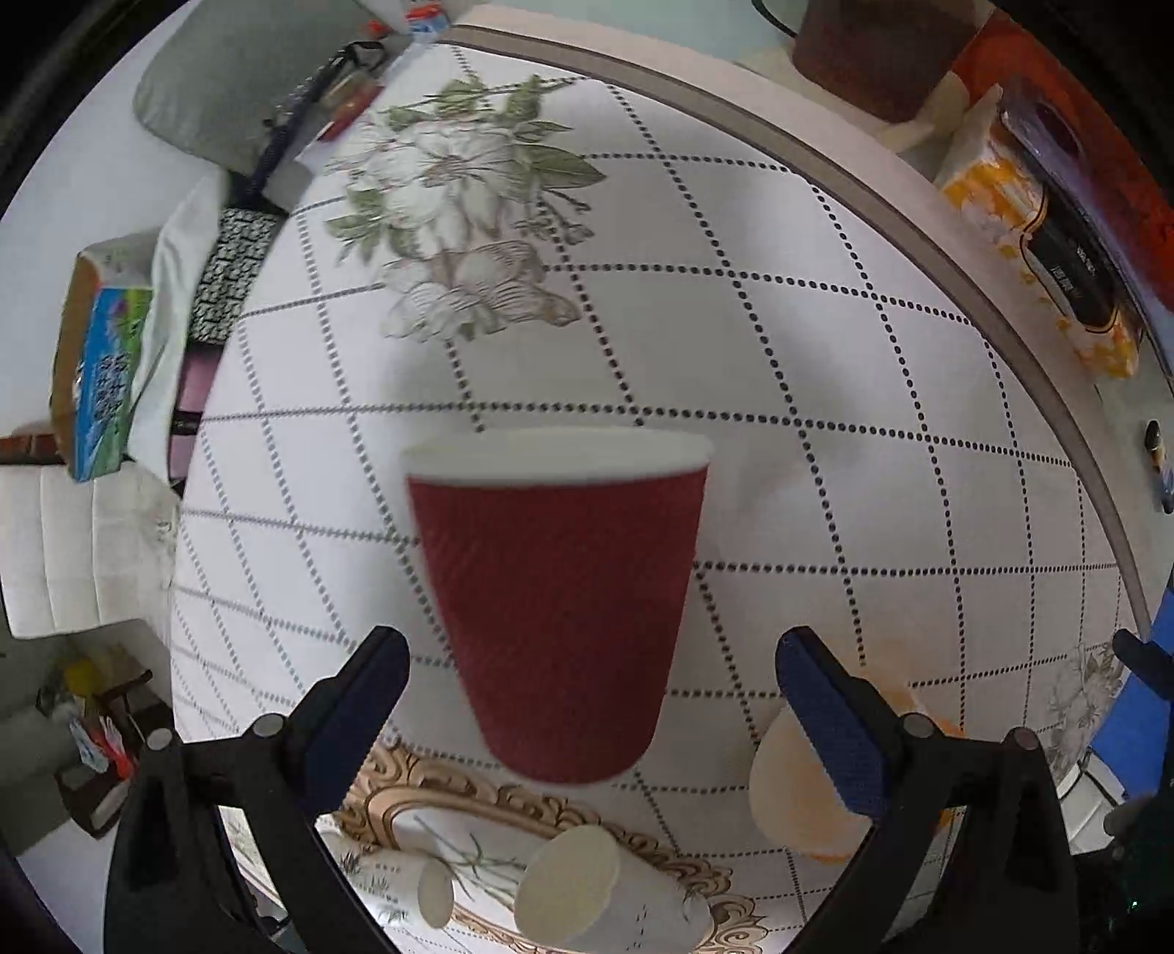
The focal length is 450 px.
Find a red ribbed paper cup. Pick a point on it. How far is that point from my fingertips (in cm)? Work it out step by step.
Where the fingertips would meet: pixel (592, 615), depth ~ 13.1 cm
Red ribbed paper cup: pixel (558, 609), depth ~ 9.9 cm
Ahead = object depth - fingertip depth = 9.9 - 13.1 = -3.2 cm
Right of the fingertips ~ -0.8 cm
Down from the fingertips ~ -1.0 cm
Distance = sqrt(ahead**2 + right**2 + down**2) = sqrt((-3.2)**2 + (-0.8)**2 + (-1.0)**2) = 3.4 cm
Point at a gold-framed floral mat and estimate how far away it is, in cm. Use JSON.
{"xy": [440, 800], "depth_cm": 20.3}
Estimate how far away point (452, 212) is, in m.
0.166
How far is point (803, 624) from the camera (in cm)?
16.8
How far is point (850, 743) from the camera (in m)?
0.071
